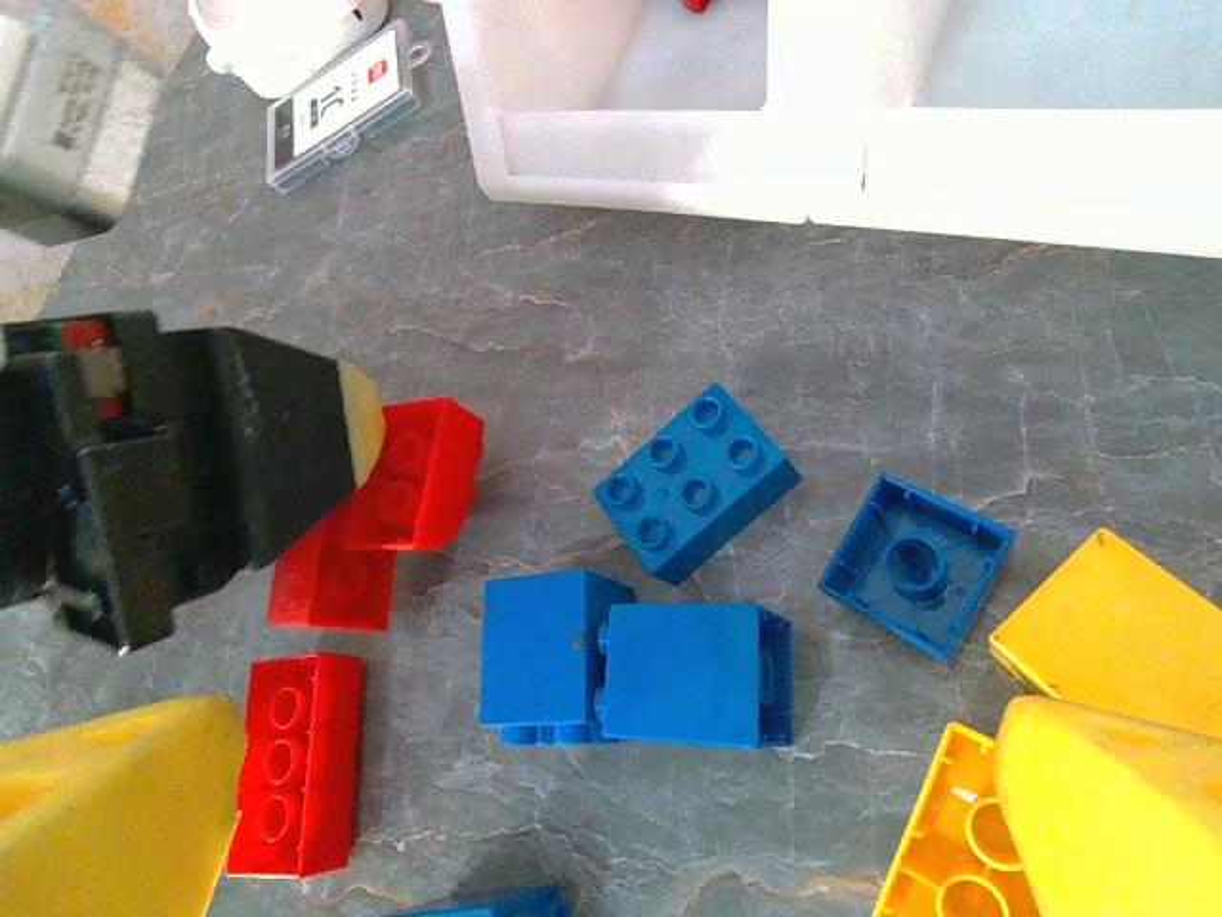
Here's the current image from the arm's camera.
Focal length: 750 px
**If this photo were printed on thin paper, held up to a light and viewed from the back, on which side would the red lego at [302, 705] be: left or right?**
Right.

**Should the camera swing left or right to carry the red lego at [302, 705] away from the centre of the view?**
Right.

